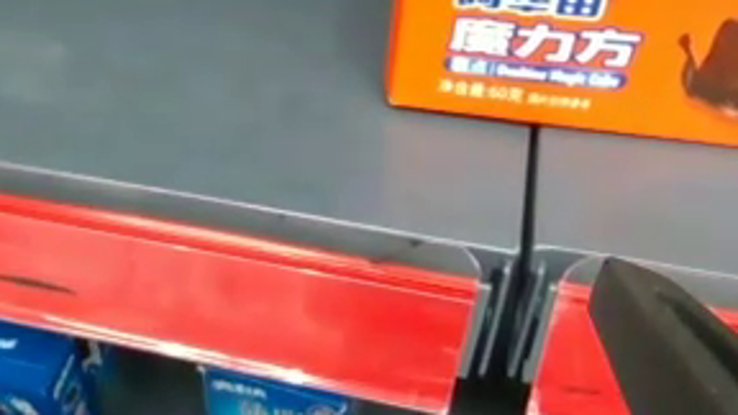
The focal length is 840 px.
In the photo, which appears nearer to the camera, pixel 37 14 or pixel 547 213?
pixel 547 213

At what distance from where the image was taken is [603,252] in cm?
23.4

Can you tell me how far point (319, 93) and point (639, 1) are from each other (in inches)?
3.70

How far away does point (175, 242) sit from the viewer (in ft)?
0.763

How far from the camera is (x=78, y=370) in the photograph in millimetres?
541

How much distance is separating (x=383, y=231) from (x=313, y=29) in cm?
10.1

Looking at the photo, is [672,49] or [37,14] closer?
[672,49]

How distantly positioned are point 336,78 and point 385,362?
0.324ft

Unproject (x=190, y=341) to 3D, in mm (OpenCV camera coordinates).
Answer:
(-53, 40, 245)

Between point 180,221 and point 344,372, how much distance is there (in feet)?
0.213

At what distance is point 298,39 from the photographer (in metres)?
0.299

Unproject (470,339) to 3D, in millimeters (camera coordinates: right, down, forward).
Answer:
(27, 36, 234)

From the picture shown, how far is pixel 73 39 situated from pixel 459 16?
0.448 feet

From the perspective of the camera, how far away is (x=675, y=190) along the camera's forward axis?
0.254 meters

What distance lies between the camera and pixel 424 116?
0.894ft

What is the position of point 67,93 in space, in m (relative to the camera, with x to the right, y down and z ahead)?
(-0.099, -0.038, 0.269)

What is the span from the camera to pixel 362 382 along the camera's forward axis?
0.793ft

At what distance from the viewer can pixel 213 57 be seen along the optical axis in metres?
0.289

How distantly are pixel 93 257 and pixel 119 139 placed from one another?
40 millimetres

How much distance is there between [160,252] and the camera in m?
0.233

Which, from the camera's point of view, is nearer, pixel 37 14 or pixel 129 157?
pixel 129 157
